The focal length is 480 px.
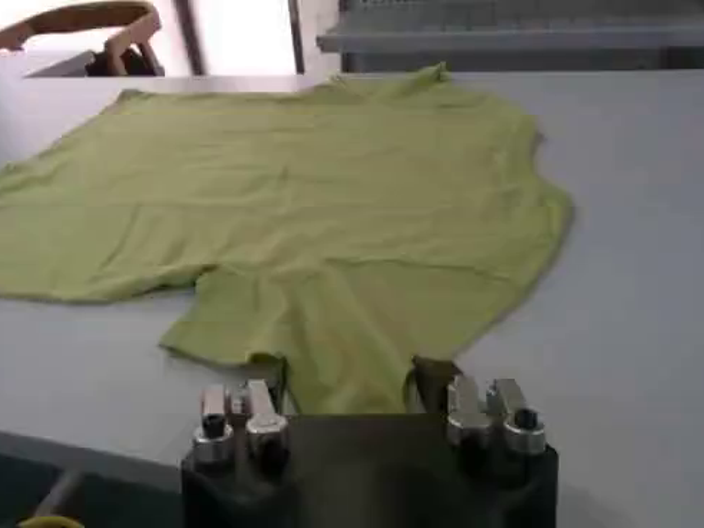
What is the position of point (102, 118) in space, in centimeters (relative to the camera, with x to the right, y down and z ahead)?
(-31.0, -18.1, 58.4)

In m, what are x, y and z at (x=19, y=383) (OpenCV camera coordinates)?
(-0.178, 0.064, 0.247)

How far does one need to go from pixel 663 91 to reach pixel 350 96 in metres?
0.347

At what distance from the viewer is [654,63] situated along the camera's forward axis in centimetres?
132.0

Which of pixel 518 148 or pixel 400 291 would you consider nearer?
pixel 400 291

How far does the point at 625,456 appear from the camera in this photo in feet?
0.636

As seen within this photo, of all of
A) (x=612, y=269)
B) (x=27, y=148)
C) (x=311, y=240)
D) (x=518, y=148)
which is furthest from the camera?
(x=27, y=148)

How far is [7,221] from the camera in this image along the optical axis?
15.22 inches

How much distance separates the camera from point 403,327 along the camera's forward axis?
258mm

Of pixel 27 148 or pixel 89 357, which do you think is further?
pixel 27 148

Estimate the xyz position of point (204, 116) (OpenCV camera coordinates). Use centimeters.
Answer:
(-17.5, -17.3, 56.0)

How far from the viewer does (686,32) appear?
990mm

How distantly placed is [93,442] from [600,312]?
26.5 cm

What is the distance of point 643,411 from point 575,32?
1053 mm

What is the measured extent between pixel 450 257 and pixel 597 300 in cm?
8.7

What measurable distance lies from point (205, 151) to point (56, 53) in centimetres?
70.8

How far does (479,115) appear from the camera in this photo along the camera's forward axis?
49.9 centimetres

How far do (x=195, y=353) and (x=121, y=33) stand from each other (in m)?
1.565

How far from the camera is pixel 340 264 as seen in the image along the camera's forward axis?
1.007 feet

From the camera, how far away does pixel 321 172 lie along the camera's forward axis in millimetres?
417

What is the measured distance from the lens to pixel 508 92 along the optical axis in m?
0.558

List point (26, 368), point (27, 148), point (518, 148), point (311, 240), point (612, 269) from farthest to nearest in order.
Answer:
point (27, 148), point (518, 148), point (311, 240), point (612, 269), point (26, 368)

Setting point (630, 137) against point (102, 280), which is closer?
point (102, 280)
